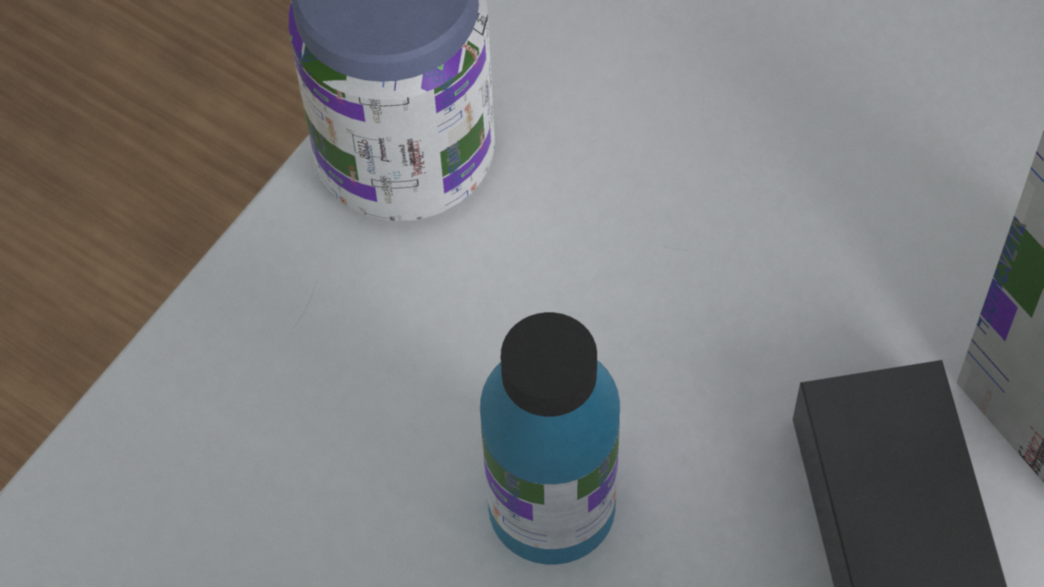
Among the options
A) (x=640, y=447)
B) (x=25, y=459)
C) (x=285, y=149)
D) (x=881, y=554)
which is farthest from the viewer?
(x=285, y=149)

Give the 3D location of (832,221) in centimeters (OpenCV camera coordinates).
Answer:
(11.8, -2.7, 84.9)

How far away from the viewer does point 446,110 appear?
791 millimetres

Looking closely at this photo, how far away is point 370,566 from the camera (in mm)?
787

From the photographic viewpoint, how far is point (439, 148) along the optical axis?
0.81 metres

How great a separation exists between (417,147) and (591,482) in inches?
5.77

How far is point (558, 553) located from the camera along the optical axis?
77.7cm

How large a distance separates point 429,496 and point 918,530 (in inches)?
6.79

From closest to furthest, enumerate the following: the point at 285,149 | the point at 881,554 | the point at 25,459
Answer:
the point at 881,554 < the point at 25,459 < the point at 285,149

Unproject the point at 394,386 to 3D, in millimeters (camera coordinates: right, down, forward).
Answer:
(-46, 34, 820)

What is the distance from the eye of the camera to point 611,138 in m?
0.87

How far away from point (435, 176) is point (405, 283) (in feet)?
0.15

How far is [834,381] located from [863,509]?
0.05 metres

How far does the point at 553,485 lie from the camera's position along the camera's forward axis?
2.375ft

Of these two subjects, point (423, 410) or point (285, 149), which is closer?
point (423, 410)

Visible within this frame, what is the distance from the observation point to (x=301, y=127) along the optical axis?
1.69 meters

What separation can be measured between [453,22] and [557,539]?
0.590 ft

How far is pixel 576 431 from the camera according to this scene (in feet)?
2.31

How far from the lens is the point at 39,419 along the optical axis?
62.06 inches

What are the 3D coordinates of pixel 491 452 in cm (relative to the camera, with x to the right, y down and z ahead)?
(-1.0, 5.2, 72.8)

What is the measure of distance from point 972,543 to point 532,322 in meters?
0.17

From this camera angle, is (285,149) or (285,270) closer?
(285,270)
